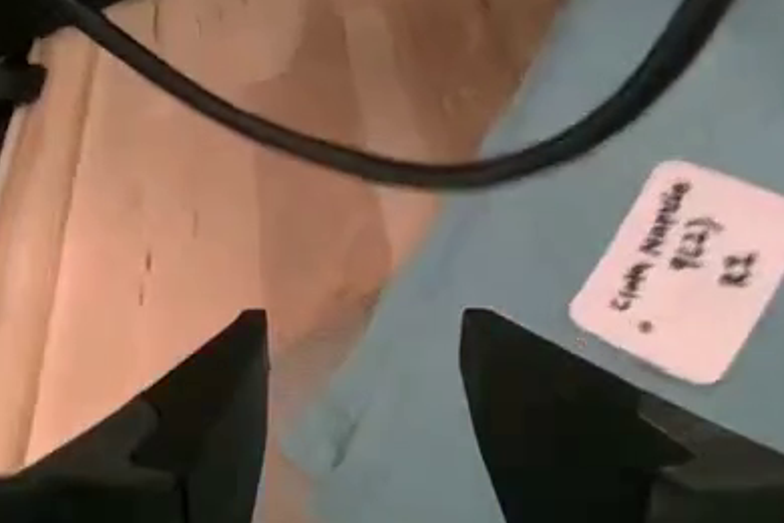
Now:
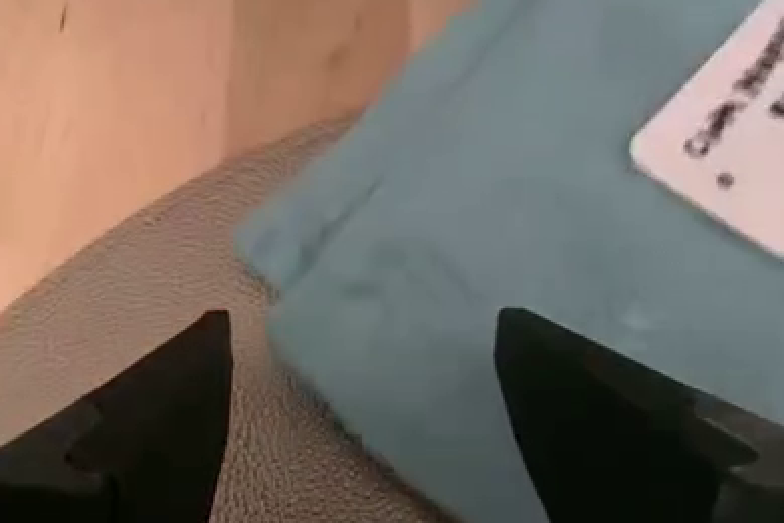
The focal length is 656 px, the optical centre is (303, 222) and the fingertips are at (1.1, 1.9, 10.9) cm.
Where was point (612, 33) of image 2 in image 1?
[540, 220]
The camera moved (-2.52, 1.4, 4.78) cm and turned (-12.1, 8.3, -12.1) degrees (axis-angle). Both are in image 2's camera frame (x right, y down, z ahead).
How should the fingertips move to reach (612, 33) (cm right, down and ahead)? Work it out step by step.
Same point in image 1: (540, 220)
Lens distortion: small
With the camera's turn undone = (540, 220) rotated by (12.1, -8.3, 12.1) degrees = (450, 122)
Disparity in x = 450 − 612 = -162 px
Pixels from centre = 450 − 303 = 147 px
Depth = (focal length × move right − pixels from centre × move ahead) ÷ disparity = (656 × (-2.52) − 147 × 4.78) ÷ (-162) = (-1653.12 − 702.66) ÷ (-162) = -2355.78 ÷ (-162) = 14.5 cm
Right of the camera = (x − centre x) × depth ÷ focal length = (612 − 303) × 14.5 ÷ 656 = 6.8 cm
Down from the camera = (y − centre y) × depth ÷ focal length = (33 − 222) × 14.5 ÷ 656 = -4.2 cm
From the fingertips = (right, down, depth) − fingertips = (6.8, -4.2, 14.5) − (1.1, 1.9, 10.9) = (5.7, -6.1, 3.6) cm
Between the fingers? no
